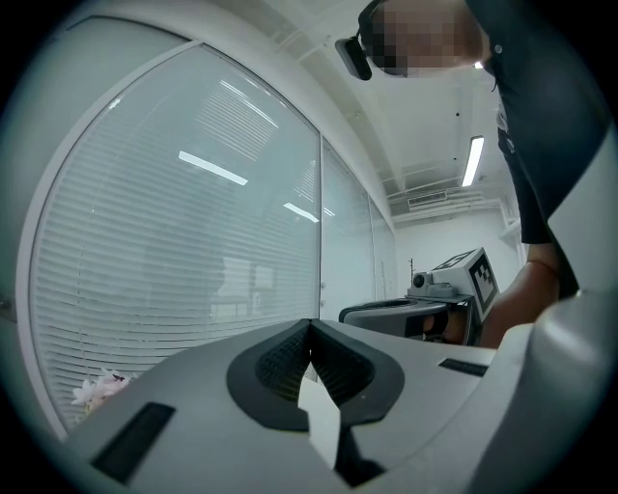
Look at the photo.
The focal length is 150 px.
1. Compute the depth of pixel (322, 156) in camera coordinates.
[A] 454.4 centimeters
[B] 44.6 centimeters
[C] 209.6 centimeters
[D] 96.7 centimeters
[D] 96.7 centimeters
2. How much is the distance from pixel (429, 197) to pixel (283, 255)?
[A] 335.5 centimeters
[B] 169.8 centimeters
[A] 335.5 centimeters
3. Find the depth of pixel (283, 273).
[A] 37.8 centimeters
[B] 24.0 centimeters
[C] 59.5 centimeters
[C] 59.5 centimeters
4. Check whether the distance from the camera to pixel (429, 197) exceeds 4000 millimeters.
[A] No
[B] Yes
[A] No
